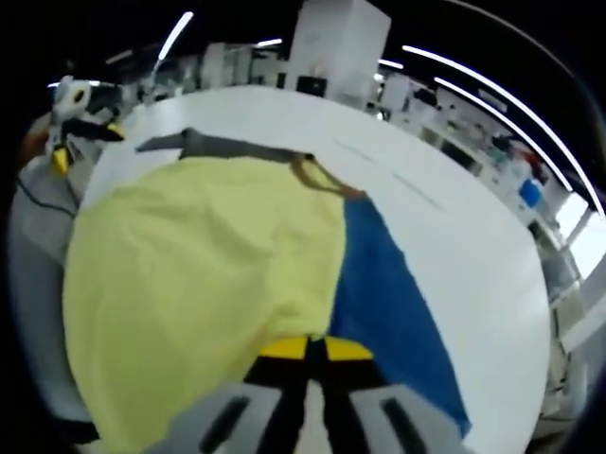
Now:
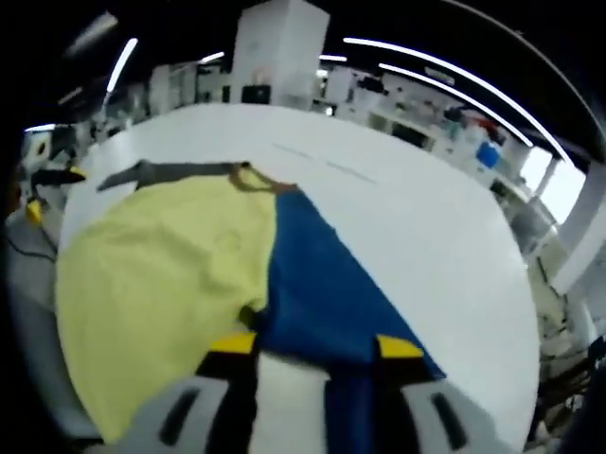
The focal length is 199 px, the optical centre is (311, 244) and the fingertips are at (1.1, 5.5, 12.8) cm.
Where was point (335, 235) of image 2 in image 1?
[404, 259]
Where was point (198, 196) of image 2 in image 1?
[253, 181]
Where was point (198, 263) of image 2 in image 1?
[247, 255]
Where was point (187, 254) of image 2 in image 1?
[233, 246]
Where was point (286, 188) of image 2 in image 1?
[356, 194]
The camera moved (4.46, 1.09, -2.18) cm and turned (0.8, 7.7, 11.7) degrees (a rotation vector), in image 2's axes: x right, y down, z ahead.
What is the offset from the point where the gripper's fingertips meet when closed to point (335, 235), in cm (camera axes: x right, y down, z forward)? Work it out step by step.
Same point in image 1: (404, 259)
Lens distortion: too large to triangulate
Estimated depth: about 24.3 cm
Right of the camera = (x - centre x) * depth / focal length = (335 - 311) * 24.3 / 199 = 2.9 cm
Down from the camera = (y - centre y) * depth / focal length = (235 - 244) * 24.3 / 199 = -1.1 cm
From the fingertips = (right, down, depth) - fingertips = (2.9, -1.1, 24.3) - (1.1, 5.5, 12.8) = (1.8, -6.6, 11.5) cm
Between the fingers? no
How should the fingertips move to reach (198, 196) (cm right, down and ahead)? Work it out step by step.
Same point in image 1: (253, 181)
Lens distortion: too large to triangulate
Estimated depth: about 26.5 cm
Right of the camera: about -17.5 cm
Down from the camera: about -7.6 cm
From the fingertips = (right, down, depth) - fingertips = (-17.5, -7.6, 26.5) - (1.1, 5.5, 12.8) = (-18.6, -13.1, 13.7) cm
Between the fingers? no
